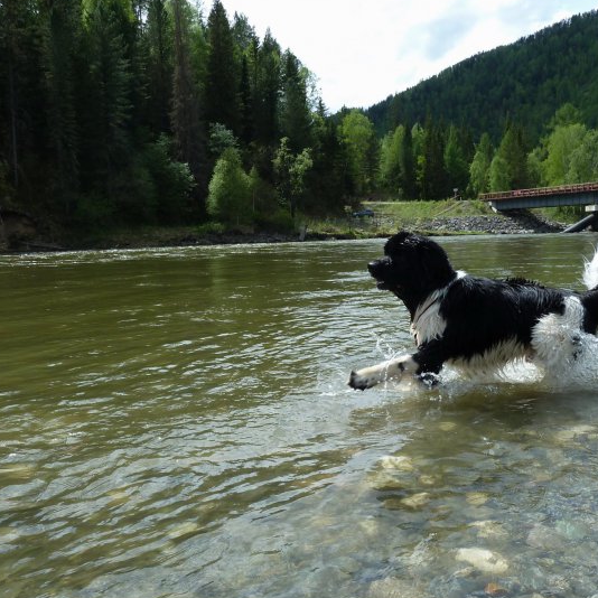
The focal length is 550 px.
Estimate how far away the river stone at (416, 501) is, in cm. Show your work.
Edges: (403, 504), (429, 494)
Actual size ≈ 15.7 cm
Size in the image = sqrt((429 - 403)^2 + (504 - 494)^2) = 28 px
Depth = focal length * actual size / size in the image = 550 * 15.7 / 28 = 308.4 cm
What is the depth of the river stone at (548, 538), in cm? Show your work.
Edges: (527, 534), (566, 541)
Actual size ≈ 18.5 cm
Size in the image = sqrt((566 - 527)^2 + (541 - 534)^2) = 40 px
Depth = focal length * actual size / size in the image = 550 * 18.5 / 40 = 254.4 cm
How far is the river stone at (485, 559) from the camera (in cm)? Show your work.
Edges: (456, 550), (508, 568)
Actual size ≈ 23.8 cm
Size in the image = sqrt((508 - 456)^2 + (568 - 550)^2) = 55 px
Depth = focal length * actual size / size in the image = 550 * 23.8 / 55 = 238.0 cm
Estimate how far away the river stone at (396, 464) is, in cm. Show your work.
Edges: (380, 463), (412, 463)
Actual size ≈ 20.4 cm
Size in the image = 412 - 380 = 32 px
Depth = focal length * actual size / size in the image = 550 * 20.4 / 32 = 350.6 cm
